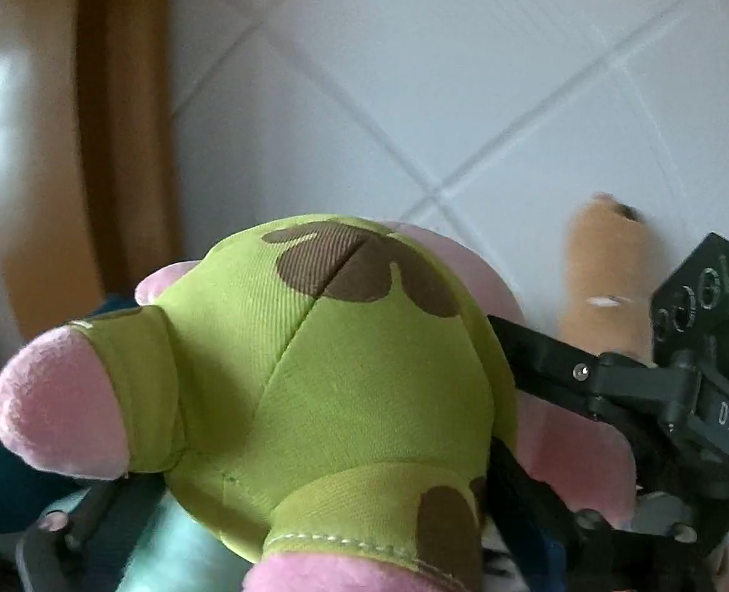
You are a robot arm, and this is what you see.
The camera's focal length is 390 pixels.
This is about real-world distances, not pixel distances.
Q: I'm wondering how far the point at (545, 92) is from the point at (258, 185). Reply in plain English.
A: Just about 49.6 cm.
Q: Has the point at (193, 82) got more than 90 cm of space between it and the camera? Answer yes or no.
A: No.
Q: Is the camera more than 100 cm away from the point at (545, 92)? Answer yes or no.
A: No.
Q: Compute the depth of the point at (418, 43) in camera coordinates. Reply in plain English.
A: Estimated at 49.5 cm.
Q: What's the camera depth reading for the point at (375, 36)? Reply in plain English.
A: The depth is 49.4 cm.
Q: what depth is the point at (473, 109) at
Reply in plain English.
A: 53.5 cm, roughly.
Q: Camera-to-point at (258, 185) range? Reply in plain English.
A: It's 59.7 cm away.
